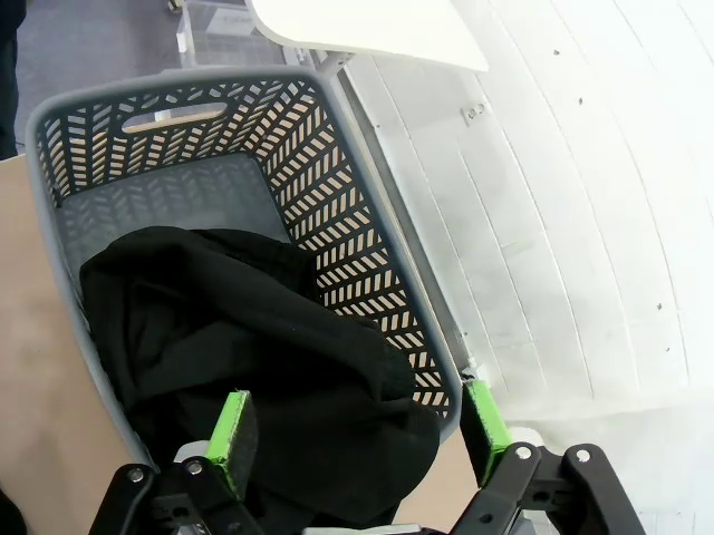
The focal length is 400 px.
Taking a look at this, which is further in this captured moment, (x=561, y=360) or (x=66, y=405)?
(x=561, y=360)

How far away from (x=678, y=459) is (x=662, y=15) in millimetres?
1559

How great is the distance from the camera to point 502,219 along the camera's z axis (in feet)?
4.649

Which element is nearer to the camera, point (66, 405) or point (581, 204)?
point (66, 405)

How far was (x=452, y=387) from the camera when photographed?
0.301m

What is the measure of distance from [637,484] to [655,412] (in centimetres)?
37.4

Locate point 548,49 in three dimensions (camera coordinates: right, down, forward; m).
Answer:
(0.634, -0.726, 1.091)

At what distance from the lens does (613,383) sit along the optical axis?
1.243 meters

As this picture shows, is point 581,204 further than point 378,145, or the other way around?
point 378,145

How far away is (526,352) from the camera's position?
4.891 feet

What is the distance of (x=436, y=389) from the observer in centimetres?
31.3

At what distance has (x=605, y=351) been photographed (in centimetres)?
124.4

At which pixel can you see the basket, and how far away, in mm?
[379,240], 305 mm

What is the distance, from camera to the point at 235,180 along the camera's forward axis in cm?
36.4

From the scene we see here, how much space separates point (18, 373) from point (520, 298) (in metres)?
1.514

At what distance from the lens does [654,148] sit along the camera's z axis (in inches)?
37.60

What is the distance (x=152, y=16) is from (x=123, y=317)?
1672 millimetres

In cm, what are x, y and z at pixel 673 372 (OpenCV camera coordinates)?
(109.9, 36.1, 105.8)
